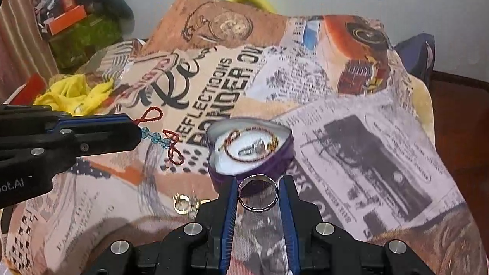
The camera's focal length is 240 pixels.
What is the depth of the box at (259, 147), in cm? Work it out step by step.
Real size ≈ 9.3 cm
Endpoints: (208, 158), (293, 140)
Apparent size = sqrt((293 - 208)^2 + (158 - 140)^2) = 87 px
Distance from the camera = focal length * real size / apparent size = 240 * 9.3 / 87 = 25.7 cm
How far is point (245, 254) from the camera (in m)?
0.188
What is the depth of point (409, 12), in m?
1.176
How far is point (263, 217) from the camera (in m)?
0.216
